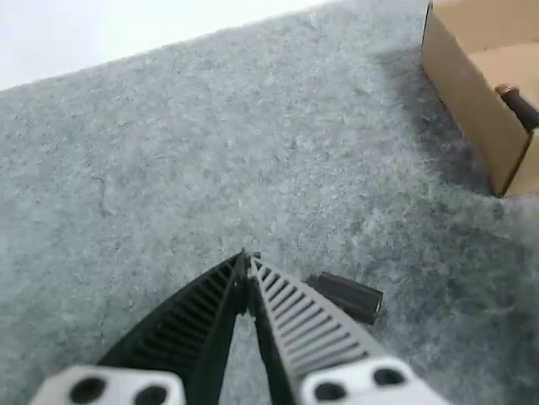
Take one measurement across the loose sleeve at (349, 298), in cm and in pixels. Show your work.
Physical span ≈ 4.3 cm
Endpoints: (307, 281), (379, 310)
Span in the image = √((379 − 307)² + (310 − 281)²) = 78 px
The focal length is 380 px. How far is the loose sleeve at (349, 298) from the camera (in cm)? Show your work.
Depth = focal length × physical span / span in the image = 380 × 4.3 / 78 = 20.9 cm
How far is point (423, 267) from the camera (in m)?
0.207
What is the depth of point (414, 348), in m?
0.183
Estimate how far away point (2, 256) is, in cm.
26.2
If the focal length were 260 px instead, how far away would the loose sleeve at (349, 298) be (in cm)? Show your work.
Depth = focal length × physical span / span in the image = 260 × 4.3 / 78 = 14.3 cm
